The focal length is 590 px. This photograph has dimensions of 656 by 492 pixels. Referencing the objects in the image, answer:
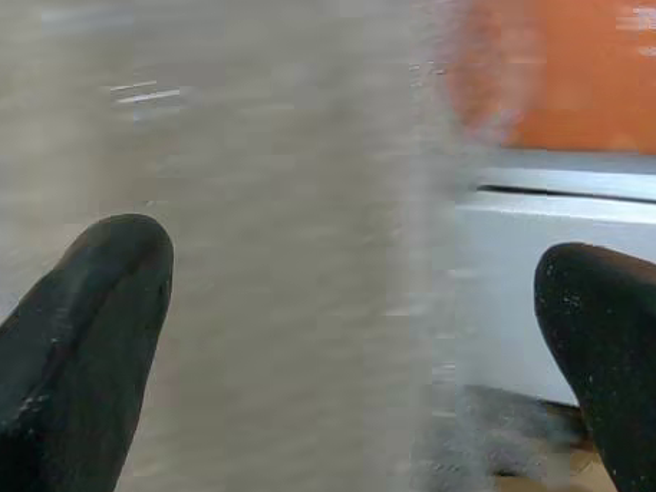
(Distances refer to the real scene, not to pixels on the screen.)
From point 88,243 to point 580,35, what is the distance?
29.2 centimetres

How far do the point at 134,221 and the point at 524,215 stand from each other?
277 mm

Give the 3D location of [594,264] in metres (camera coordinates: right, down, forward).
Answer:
(0.039, 0.003, 0.086)

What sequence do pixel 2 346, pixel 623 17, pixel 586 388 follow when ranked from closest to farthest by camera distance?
pixel 2 346 → pixel 586 388 → pixel 623 17

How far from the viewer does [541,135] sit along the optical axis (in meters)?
0.328

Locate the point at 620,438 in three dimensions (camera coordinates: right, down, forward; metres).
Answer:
(0.039, 0.025, 0.078)

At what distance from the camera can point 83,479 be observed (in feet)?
0.224

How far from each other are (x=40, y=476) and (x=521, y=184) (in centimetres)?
32.7

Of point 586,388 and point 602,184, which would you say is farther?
point 602,184

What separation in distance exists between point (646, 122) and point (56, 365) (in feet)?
1.064

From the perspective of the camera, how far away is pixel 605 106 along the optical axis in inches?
12.18

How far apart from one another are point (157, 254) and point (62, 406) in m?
0.034

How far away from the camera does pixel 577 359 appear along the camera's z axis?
0.089 meters

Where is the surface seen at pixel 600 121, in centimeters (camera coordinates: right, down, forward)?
(14.8, -6.8, 31.4)

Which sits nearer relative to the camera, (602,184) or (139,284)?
(139,284)

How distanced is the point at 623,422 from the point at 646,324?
0.015 m

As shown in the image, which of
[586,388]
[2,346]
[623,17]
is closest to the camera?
[2,346]

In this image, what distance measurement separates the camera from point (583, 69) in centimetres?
30.5

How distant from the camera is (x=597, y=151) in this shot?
324 millimetres

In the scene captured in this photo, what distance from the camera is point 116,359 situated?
0.075m

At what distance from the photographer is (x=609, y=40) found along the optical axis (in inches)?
11.56

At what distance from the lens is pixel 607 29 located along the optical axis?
291mm
